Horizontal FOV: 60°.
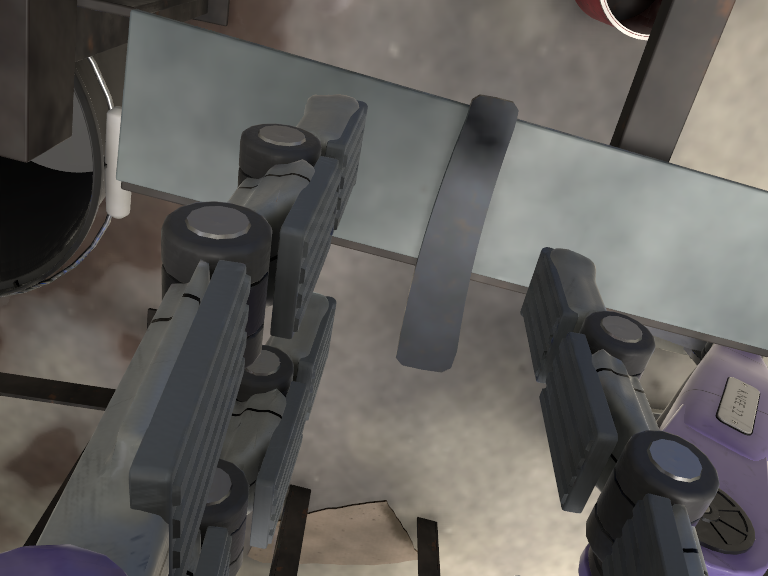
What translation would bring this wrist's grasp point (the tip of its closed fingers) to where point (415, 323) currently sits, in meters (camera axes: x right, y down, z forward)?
(0.000, 0.010, 0.101)

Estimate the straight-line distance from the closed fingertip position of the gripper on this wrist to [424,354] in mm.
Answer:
109

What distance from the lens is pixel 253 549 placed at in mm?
1056

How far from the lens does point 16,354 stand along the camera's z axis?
89.8 centimetres

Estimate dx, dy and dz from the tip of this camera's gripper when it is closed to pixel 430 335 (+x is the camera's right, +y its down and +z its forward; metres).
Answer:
(0.006, 0.015, 0.103)

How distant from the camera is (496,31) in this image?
0.694 m

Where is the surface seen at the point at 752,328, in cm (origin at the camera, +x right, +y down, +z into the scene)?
(14.1, 1.6, 25.4)

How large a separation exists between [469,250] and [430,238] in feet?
0.049

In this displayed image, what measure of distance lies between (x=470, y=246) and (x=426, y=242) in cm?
1.6

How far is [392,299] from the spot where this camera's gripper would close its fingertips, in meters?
0.691

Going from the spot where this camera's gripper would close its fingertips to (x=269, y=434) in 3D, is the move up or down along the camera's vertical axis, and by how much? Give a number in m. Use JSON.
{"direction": "down", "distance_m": 0.026}

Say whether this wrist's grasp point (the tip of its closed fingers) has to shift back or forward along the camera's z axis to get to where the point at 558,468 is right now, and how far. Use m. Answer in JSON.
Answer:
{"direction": "back", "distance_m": 0.029}

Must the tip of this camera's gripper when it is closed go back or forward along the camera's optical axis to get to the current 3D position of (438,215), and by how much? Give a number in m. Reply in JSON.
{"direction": "forward", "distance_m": 0.080}

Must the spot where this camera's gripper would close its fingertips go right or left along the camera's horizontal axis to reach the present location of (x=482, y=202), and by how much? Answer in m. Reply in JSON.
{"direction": "right", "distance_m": 0.022}

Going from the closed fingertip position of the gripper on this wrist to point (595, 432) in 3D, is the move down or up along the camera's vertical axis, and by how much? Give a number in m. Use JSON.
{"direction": "down", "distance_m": 0.021}

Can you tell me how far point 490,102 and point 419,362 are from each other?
0.339 feet

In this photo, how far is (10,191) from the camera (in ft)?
2.272

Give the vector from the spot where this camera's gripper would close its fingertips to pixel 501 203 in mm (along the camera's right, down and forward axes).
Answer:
(29, -33, 80)

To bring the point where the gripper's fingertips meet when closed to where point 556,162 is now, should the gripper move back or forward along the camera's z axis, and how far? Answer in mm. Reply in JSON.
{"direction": "forward", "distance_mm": 73}

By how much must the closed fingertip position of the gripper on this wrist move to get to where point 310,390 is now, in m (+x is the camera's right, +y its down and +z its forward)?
(-0.030, 0.021, 0.006)
